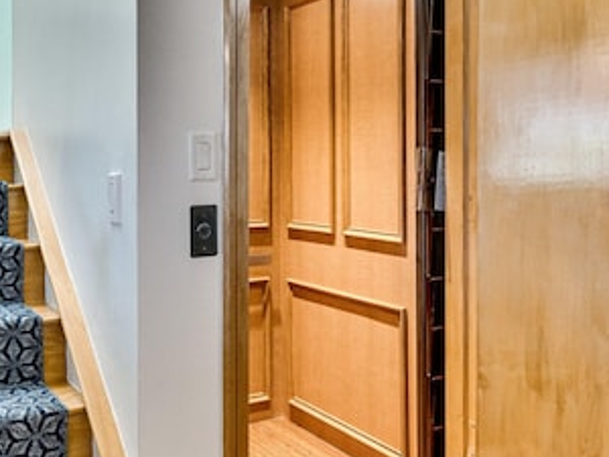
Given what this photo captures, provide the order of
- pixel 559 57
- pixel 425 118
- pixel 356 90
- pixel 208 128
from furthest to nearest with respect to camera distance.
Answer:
pixel 356 90 → pixel 425 118 → pixel 559 57 → pixel 208 128

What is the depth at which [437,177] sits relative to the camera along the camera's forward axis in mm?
2424

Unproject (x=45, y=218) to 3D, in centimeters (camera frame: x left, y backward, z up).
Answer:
(88, -235, 3)

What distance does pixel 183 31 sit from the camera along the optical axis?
1.60 metres

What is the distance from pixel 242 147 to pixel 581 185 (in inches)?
39.0

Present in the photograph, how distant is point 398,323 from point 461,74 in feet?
3.30

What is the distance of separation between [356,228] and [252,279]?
0.65 m

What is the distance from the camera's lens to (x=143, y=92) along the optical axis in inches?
61.5

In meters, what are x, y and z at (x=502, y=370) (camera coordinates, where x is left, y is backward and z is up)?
(-0.58, -2.24, -0.41)

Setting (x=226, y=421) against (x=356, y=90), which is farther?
(x=356, y=90)

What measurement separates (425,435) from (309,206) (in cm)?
116

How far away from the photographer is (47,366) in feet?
6.70

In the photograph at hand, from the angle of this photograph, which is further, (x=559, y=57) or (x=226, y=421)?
(x=559, y=57)

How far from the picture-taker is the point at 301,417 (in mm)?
3349

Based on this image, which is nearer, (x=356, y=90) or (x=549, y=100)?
(x=549, y=100)

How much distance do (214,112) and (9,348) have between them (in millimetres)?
944

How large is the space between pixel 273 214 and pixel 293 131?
42cm

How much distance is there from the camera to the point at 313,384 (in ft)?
10.8

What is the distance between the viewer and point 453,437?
243cm

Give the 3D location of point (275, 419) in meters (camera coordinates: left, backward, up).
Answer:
(0.15, -3.45, -0.89)

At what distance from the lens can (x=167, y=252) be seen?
1634mm

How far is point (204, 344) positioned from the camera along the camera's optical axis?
1.71 m

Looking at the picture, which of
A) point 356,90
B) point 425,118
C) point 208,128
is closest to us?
point 208,128
